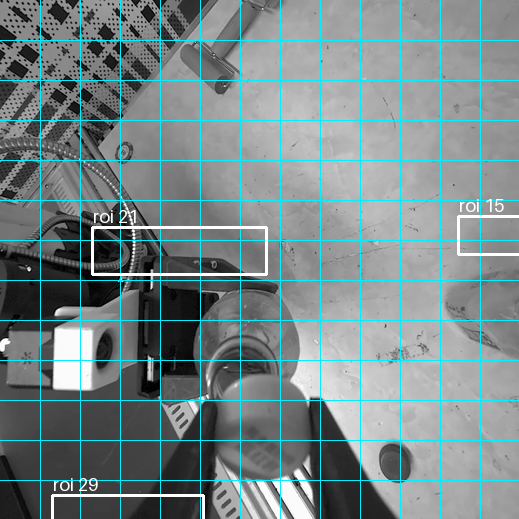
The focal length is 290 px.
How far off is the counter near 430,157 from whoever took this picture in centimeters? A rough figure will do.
37 centimeters, roughly.

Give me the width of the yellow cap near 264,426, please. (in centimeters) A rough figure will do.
roughly 3 centimeters

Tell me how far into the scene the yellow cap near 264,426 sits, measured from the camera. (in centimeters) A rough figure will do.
It's roughly 8 centimeters from the lens.

